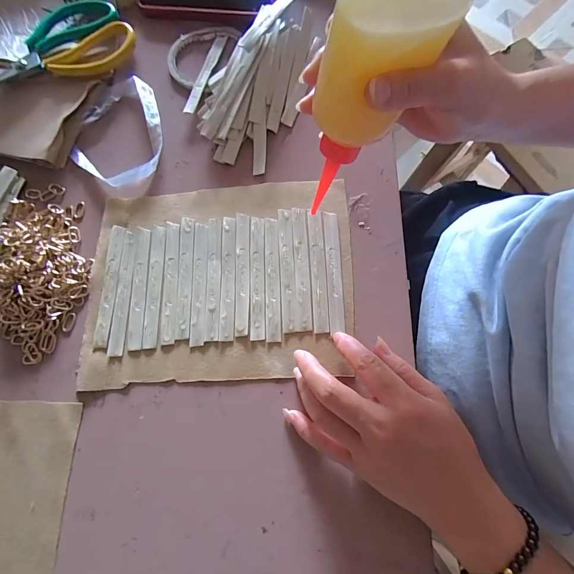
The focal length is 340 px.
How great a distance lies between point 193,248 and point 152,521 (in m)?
0.225

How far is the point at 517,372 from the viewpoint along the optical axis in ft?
0.813

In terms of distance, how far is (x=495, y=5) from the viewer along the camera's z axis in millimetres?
1196

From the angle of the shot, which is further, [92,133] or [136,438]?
[92,133]

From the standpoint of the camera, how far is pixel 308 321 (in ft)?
0.952

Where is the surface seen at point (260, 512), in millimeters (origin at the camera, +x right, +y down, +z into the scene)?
(-20, 174, 258)

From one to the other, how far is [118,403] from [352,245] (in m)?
0.247

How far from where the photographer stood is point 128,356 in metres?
0.293

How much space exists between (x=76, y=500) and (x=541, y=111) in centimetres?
45.7

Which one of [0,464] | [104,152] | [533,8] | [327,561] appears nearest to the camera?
[327,561]

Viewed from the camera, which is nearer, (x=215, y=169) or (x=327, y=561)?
(x=327, y=561)

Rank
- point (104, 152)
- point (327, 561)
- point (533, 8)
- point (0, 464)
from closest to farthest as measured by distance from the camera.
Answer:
point (327, 561), point (0, 464), point (104, 152), point (533, 8)

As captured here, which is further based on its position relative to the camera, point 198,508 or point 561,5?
point 561,5

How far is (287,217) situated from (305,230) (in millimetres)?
22

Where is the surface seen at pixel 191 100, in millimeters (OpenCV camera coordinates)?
(-101, -196, 352)

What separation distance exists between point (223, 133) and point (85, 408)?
28.3 centimetres

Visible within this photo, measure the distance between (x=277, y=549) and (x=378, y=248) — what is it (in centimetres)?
25.5

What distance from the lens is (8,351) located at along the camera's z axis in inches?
11.86

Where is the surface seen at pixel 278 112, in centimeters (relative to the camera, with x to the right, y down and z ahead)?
(-0.9, -17.9, 34.3)

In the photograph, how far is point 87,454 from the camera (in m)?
0.275

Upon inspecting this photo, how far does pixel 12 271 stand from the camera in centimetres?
30.0

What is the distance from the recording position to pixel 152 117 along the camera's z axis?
347 mm

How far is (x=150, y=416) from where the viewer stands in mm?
280
